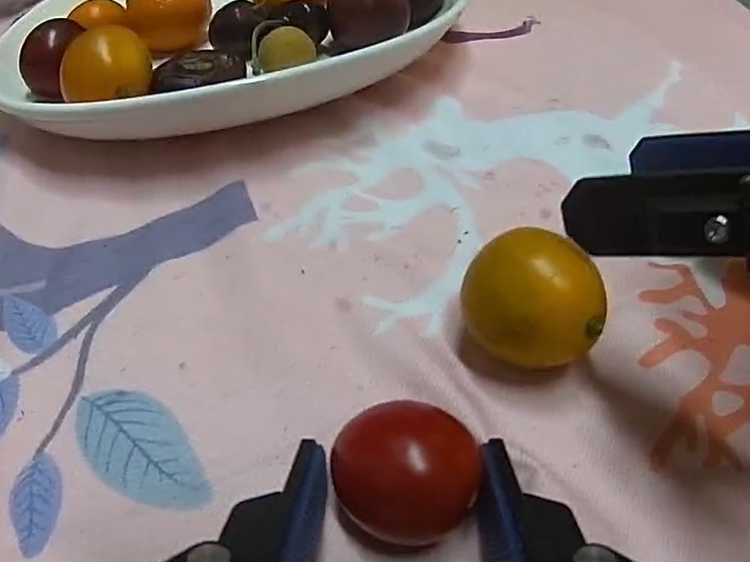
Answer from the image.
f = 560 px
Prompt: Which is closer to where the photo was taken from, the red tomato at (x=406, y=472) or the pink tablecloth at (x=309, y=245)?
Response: The red tomato

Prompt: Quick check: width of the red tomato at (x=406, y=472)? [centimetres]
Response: About 3.1 cm

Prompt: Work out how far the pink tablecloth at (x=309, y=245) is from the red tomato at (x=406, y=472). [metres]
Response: About 0.091 m

